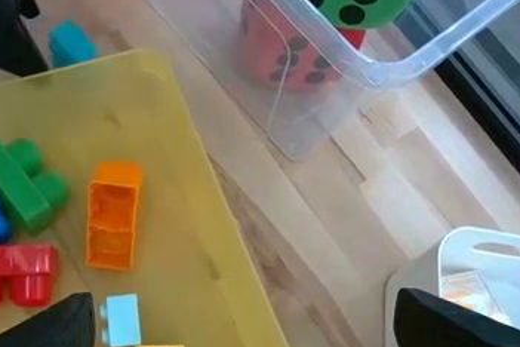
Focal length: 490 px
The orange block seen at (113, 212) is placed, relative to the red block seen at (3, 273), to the right in this shot.
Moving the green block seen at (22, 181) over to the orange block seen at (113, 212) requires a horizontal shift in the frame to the right.
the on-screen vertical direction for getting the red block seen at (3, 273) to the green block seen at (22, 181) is up
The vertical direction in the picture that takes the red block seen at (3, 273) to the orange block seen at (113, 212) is up.
